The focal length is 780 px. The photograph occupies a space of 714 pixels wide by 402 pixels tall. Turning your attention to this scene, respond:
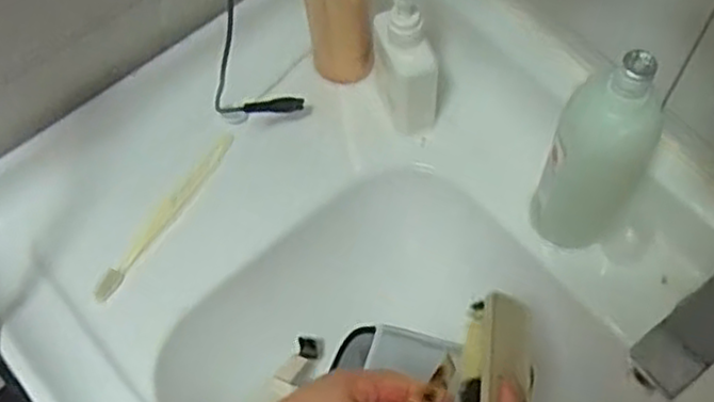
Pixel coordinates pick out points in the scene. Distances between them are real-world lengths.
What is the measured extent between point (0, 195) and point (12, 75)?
0.314ft

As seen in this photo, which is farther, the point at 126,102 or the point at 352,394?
the point at 126,102

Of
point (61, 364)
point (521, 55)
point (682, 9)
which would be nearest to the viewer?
point (682, 9)

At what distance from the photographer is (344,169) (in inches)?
27.03

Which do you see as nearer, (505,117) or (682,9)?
(682,9)

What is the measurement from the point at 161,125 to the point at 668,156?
0.402m

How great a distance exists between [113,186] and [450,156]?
0.908ft

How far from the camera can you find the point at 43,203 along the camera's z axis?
24.74 inches

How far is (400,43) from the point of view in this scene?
1.885 feet

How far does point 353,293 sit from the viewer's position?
66.6 centimetres

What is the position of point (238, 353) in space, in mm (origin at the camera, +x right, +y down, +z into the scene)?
(-95, 123, 626)

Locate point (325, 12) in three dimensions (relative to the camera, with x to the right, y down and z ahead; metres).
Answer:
(-0.024, -0.145, 0.607)

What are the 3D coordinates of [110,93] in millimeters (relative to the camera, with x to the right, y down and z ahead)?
(-201, -88, 652)

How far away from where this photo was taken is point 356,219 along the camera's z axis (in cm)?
65.3

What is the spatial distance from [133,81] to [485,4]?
298 millimetres

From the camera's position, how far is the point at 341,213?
647mm

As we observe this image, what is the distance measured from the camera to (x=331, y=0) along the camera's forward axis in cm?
60.0

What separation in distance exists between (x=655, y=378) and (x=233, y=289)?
33.0 centimetres

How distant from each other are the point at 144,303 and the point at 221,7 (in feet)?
0.832

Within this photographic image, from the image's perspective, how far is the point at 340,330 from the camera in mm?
667

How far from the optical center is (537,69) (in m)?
0.634

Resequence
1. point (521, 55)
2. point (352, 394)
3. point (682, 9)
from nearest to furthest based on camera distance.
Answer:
point (352, 394) < point (682, 9) < point (521, 55)

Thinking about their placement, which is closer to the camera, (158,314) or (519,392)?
(519,392)
